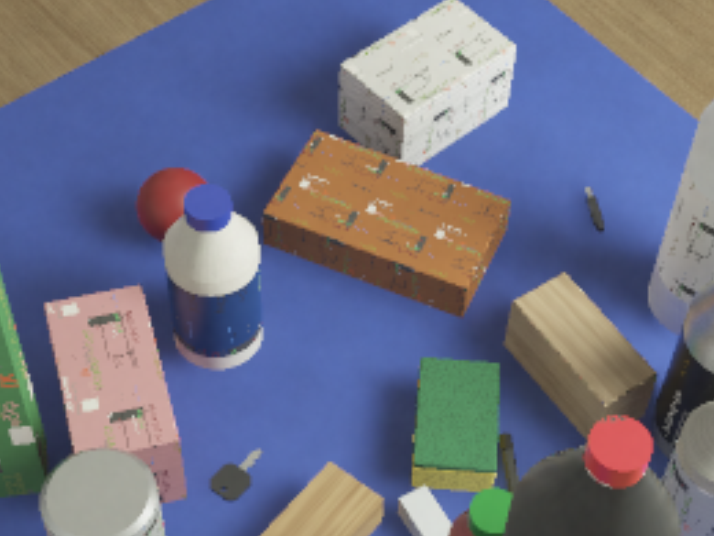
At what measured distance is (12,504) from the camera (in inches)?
40.01

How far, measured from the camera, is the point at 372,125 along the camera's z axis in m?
1.18

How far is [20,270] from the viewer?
113.1cm

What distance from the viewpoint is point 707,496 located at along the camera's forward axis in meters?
0.94

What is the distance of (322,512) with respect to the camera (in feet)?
3.22

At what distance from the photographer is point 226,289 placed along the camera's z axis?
3.318 ft

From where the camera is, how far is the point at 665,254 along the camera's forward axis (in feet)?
3.53
